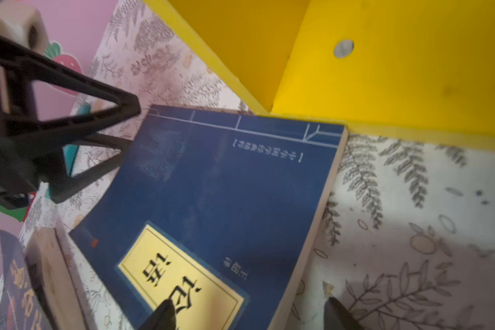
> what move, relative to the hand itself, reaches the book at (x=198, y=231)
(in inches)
Left: 1.1 inches, then up: 0.2 inches, then forward: 1.7 inches
